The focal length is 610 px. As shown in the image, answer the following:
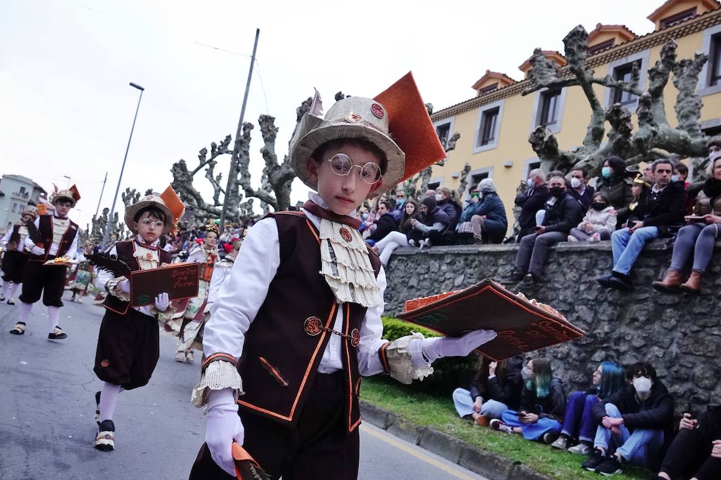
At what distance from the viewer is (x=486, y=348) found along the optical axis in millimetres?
2321

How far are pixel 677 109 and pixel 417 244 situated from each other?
20.4ft

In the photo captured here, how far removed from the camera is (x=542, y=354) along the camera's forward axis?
302 inches

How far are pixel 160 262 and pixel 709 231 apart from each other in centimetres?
555

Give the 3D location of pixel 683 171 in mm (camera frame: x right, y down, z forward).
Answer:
(3962, -839, 7393)

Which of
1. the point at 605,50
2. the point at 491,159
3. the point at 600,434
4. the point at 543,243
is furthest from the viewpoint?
the point at 491,159

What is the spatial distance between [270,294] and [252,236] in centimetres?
22

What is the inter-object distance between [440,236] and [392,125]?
31.5 ft

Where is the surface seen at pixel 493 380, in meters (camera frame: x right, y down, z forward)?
(1.56, 1.66, 7.11)

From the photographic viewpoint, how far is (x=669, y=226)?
710 cm

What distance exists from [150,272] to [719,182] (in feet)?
19.8

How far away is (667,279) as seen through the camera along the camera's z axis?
6.63 meters

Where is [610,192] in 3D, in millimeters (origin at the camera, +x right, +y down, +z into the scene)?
(3687, -705, 8908)

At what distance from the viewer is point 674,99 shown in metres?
19.3

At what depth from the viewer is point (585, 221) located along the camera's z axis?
8.81m

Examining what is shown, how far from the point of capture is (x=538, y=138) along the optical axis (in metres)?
11.3

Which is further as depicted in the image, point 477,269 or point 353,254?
point 477,269

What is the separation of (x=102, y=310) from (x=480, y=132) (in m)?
18.1

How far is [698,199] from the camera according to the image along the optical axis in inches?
272

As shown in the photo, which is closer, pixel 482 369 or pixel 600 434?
pixel 600 434

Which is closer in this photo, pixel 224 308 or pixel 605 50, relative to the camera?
pixel 224 308

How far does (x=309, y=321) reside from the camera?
6.91ft

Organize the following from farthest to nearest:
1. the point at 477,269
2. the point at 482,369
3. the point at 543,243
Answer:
the point at 477,269, the point at 543,243, the point at 482,369
